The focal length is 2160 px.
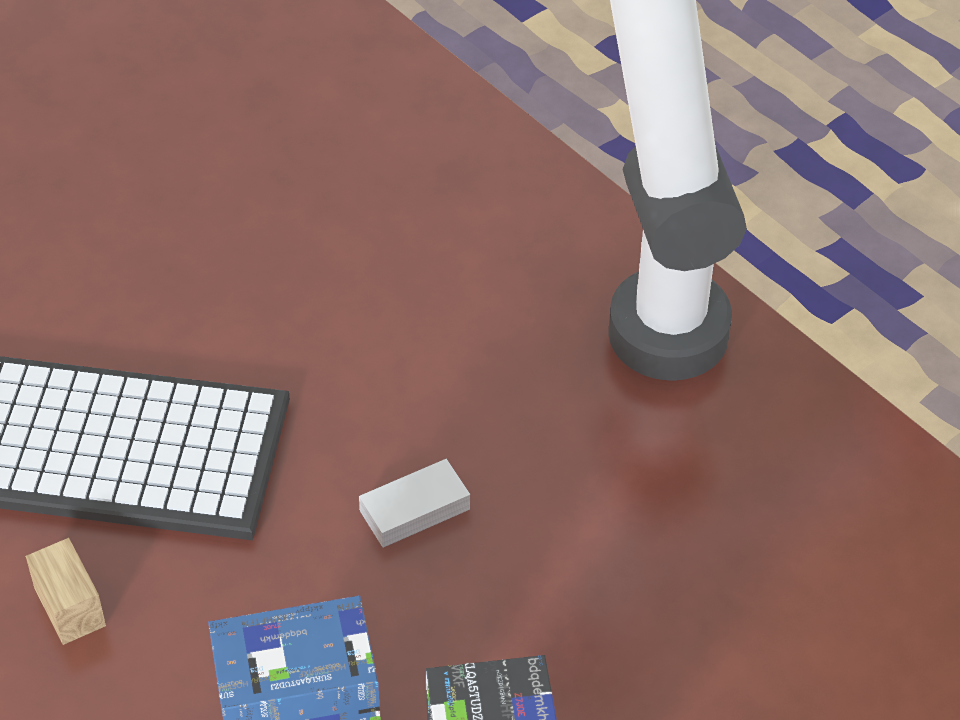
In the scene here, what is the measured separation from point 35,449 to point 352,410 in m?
0.234

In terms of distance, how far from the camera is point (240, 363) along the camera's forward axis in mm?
1641

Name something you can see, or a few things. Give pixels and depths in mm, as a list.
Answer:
- block [66, 591]: 1462 mm

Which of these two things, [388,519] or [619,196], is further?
[619,196]

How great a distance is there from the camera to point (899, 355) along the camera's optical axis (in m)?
2.813

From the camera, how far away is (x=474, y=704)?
4.056ft

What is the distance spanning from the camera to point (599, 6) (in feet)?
10.642

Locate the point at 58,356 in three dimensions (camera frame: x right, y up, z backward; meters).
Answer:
(-0.322, 0.003, -1.645)

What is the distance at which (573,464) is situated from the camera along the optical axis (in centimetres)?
158.2

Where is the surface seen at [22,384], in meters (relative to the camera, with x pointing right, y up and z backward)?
(-0.341, -0.018, -1.609)

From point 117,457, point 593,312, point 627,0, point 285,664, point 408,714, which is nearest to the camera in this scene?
point 285,664

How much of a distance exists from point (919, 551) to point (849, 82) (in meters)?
1.710

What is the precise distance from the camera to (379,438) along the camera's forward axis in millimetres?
1597

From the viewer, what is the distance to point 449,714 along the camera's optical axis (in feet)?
4.042

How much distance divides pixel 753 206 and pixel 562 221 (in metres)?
1.286

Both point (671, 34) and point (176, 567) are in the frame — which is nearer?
point (671, 34)

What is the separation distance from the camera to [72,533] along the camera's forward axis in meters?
1.541

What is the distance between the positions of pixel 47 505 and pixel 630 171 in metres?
0.481
